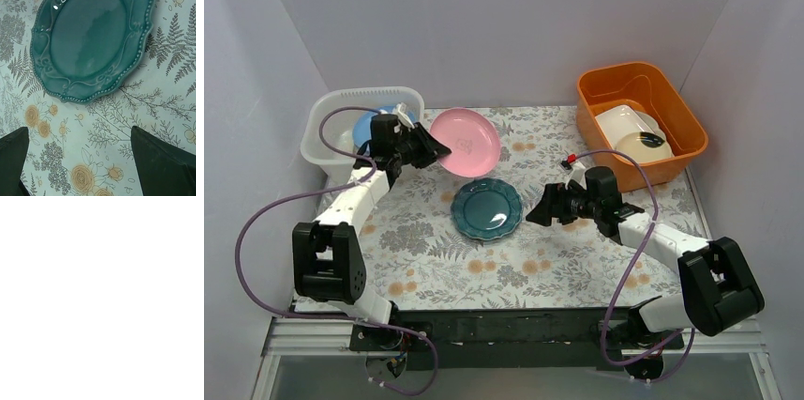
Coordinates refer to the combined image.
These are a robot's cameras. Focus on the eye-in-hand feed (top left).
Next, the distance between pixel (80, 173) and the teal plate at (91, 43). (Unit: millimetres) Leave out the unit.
185
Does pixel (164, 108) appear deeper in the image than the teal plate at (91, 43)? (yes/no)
no
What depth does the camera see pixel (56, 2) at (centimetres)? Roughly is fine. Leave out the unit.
30
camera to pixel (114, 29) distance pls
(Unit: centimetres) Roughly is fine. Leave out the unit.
25
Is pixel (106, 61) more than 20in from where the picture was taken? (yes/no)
no
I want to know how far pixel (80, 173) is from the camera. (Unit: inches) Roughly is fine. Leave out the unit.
10
